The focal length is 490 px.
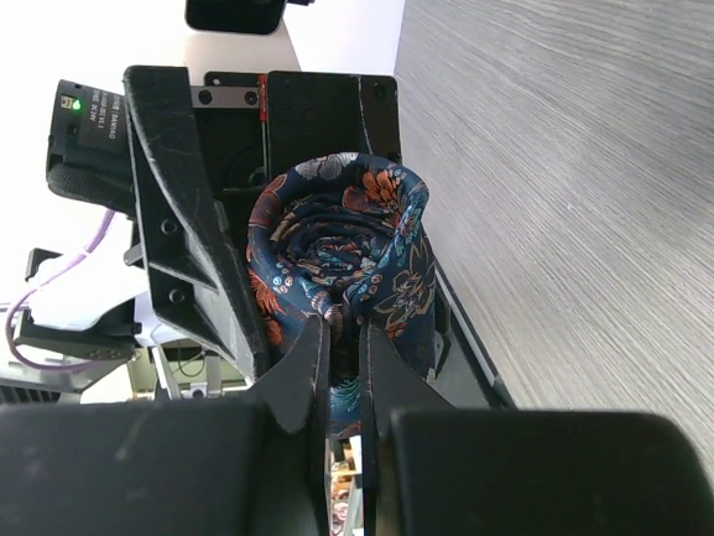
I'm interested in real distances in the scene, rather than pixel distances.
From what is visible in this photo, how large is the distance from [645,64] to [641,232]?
95 millimetres

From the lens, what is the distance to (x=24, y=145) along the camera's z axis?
2.246 ft

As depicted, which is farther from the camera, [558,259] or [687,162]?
[558,259]

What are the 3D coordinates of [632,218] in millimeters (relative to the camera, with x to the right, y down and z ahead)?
(162, -29, 282)

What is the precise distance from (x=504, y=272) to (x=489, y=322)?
2.21 inches

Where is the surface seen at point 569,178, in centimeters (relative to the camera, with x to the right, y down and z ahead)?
(14.9, -6.2, 33.6)

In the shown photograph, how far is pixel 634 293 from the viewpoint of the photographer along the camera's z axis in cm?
28.2

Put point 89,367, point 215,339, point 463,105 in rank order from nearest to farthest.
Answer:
point 215,339 → point 463,105 → point 89,367

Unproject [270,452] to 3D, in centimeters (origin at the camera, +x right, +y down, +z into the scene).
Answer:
(-0.8, 1.8, 4.6)

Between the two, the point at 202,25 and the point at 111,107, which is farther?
the point at 111,107

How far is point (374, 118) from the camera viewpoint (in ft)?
0.709

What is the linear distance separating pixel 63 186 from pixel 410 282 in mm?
211

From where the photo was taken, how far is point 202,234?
16.5 cm

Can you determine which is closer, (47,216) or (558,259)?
(558,259)

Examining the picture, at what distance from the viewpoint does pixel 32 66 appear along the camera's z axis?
629mm

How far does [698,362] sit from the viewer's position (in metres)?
0.242

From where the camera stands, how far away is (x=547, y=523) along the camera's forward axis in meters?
0.029

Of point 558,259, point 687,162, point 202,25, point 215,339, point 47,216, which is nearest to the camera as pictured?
point 215,339

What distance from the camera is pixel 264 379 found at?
9.1cm

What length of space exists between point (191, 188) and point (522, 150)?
0.303 meters

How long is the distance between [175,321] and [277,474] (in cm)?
15.2

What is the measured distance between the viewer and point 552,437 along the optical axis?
0.033 metres

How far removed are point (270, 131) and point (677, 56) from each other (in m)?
0.217
